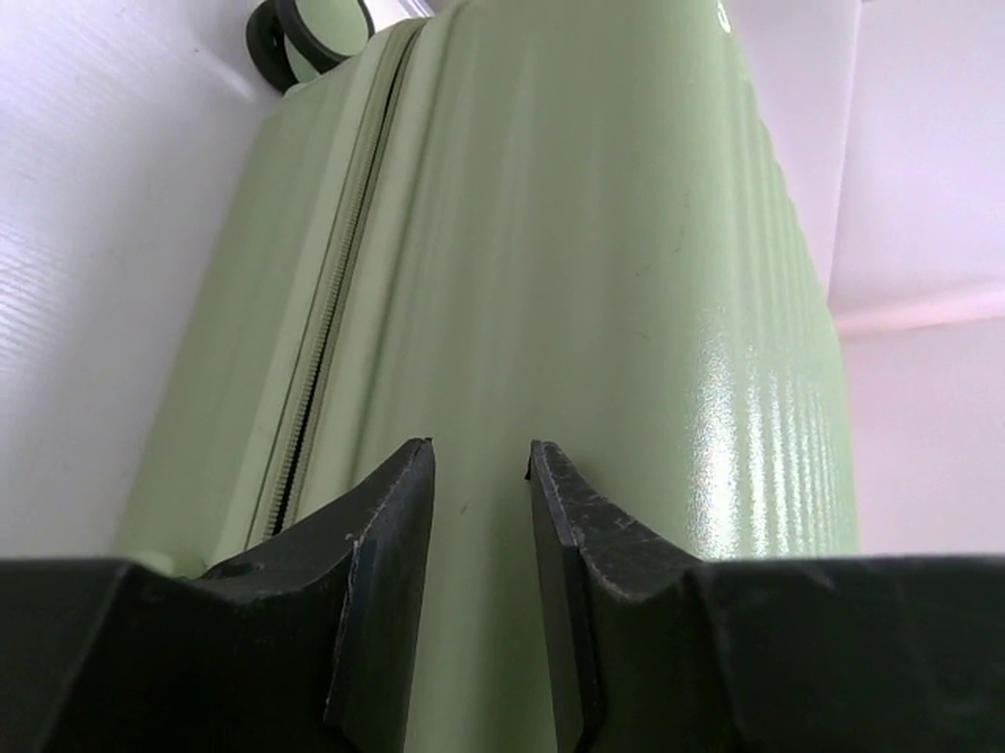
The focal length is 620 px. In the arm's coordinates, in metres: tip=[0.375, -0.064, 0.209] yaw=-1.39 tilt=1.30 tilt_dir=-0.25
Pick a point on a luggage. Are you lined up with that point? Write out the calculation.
Luggage: at (514, 231)
Spot straight below the gripper: (485, 452)
Error right in the image ≈ 0.013 m
Error up in the image ≈ 0.063 m
Image right, in the arm's axes = (cos(yaw), sin(yaw)) = (cos(-1.39), sin(-1.39)) = (0.180, -0.984)
Image up, in the arm's axes = (-sin(yaw), cos(yaw)) = (0.984, 0.180)
Move = error right * image right + error up * image up = 0.013 * (0.180, -0.984) + 0.063 * (0.984, 0.180) = (0.064, -0.001) m
Target = tip + move = (0.375, -0.064) + (0.064, -0.001) = (0.439, -0.065) m
Distance to move = sqrt(0.064^2 + (-0.001)^2) = 0.064 m
Lined up (within 0.02 m)? 0.064 >= 0.02, so no
